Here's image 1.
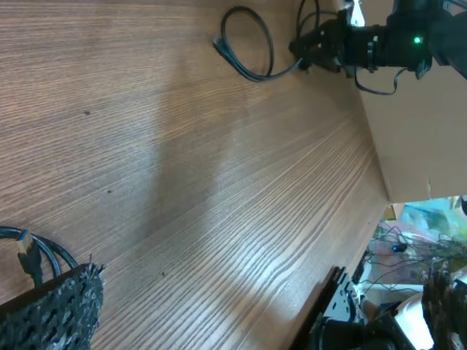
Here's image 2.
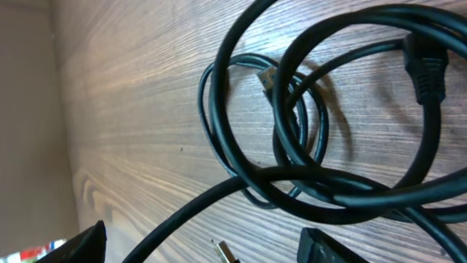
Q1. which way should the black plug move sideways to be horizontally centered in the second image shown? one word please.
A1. left

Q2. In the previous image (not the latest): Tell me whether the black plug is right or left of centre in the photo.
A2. left

